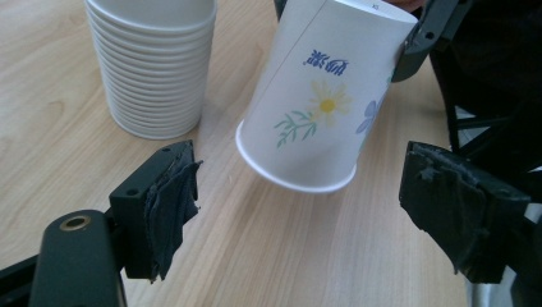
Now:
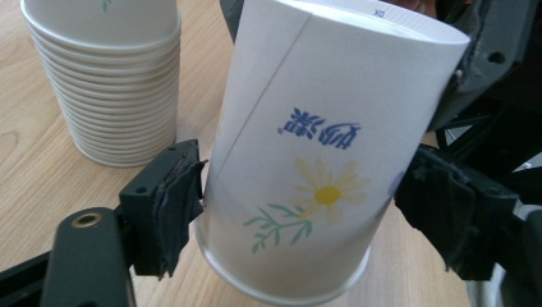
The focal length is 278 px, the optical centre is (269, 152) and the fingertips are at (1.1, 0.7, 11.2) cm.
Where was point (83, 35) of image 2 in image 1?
[133, 15]
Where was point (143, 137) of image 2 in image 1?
[175, 112]
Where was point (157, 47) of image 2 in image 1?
[195, 30]
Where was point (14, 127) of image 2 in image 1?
[60, 97]
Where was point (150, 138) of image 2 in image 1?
[180, 114]
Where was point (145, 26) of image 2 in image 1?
[187, 10]
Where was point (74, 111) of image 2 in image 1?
[117, 85]
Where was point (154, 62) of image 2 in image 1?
[191, 43]
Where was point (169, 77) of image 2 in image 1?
[203, 57]
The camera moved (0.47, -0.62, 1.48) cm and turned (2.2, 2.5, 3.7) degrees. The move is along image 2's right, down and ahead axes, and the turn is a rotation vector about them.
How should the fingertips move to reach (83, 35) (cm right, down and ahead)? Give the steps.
In image 1: (133, 15)
Lens distortion: small
Without the rotation = (133, 15) rotated by (-2.2, -2.5, -3.7) degrees = (112, 34)
Parallax in x = 112 - 83 = 29 px
Pixels from centre = 112 - 269 = -157 px
Depth = (focal length * move right - pixels from centre * move ahead) / parallax = (278 * 0.47 - (-157) * 1.48) / 29 = (130.66 - (-232.36)) / 29 = 363.02 / 29 = 12.5 cm
Right of the camera ~ -8.5 cm
Down from the camera ~ -5.4 cm
Offset = (right, down, depth) - fingertips = (-8.5, -5.4, 12.5) - (1.1, 0.7, 11.2) = (-9.6, -6.1, 1.3) cm
Between the fingers? no
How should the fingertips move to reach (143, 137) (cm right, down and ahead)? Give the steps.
In image 1: (175, 112)
Lens distortion: small
Without the rotation = (175, 112) rotated by (-2.2, -2.5, -3.7) degrees = (160, 129)
Parallax in x = 160 - 143 = 17 px
Pixels from centre = 160 - 269 = -109 px
Depth = (focal length * move right - pixels from centre * move ahead) / parallax = (278 * 0.47 - (-109) * 1.48) / 17 = (130.66 - (-161.32)) / 17 = 291.98 / 17 = 17.2 cm
Right of the camera = (x - centre x) * depth / focal length = (143 - 269) * 17.2 / 278 = -7.8 cm
Down from the camera = (y - centre y) * depth / focal length = (137 - 152) * 17.2 / 278 = -0.9 cm
Offset = (right, down, depth) - fingertips = (-7.8, -0.9, 17.2) - (1.1, 0.7, 11.2) = (-8.9, -1.6, 6.0) cm
Between the fingers? no
